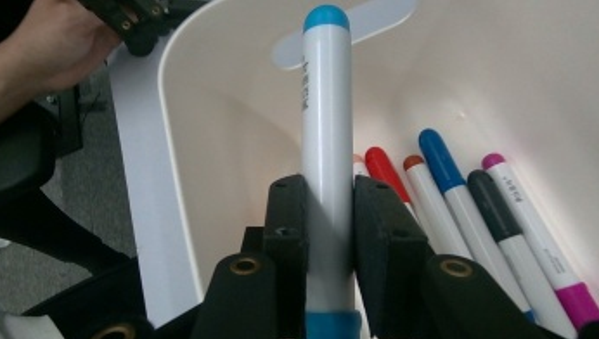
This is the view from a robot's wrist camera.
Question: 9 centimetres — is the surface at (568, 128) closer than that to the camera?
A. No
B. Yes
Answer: A

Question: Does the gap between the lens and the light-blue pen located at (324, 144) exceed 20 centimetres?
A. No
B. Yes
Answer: A

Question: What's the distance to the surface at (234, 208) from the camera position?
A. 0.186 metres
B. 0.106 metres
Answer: A

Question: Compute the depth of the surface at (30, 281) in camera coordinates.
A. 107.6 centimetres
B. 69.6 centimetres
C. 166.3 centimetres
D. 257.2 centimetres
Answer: A

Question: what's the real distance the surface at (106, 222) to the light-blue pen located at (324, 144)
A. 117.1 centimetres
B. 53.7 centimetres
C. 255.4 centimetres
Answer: A

